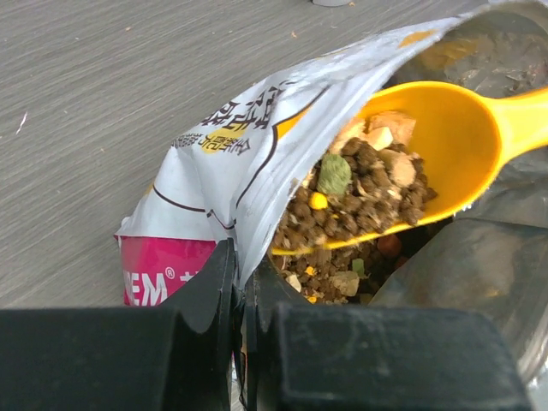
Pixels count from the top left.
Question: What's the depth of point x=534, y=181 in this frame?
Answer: 8.8 inches

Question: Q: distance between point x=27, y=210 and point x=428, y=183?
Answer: 13.4 inches

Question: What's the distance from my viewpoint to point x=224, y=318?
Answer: 3.5 inches

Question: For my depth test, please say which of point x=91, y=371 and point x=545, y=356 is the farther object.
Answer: point x=545, y=356

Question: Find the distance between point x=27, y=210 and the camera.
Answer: 13.0 inches

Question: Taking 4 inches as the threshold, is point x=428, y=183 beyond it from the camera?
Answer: yes

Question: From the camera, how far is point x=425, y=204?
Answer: 6.7 inches

